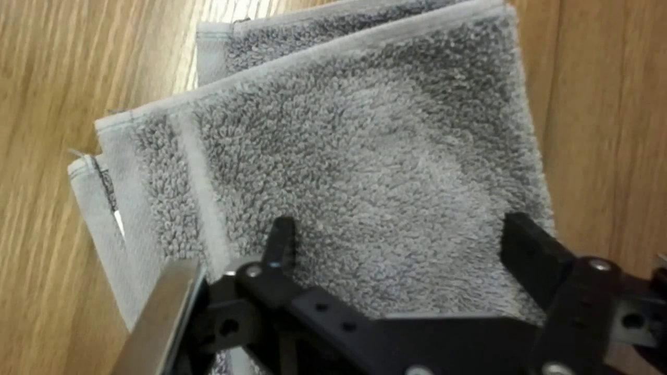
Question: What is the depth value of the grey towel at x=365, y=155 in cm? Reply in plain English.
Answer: 16.7 centimeters, roughly.

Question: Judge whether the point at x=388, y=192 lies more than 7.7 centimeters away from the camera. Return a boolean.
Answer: true

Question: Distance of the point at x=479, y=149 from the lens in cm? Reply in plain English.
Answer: 16.6 centimeters.

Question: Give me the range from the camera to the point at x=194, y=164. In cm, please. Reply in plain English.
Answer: Close to 16.7 centimeters.

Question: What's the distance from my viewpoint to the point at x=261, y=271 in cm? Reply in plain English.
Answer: It's roughly 11.6 centimeters from the lens.

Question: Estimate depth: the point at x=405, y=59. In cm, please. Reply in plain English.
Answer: I'd say 16.3 centimeters.

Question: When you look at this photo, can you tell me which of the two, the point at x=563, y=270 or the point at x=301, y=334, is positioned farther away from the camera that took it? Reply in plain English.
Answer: the point at x=563, y=270

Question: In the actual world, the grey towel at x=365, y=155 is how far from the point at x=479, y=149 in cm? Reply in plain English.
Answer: roughly 5.0 centimeters

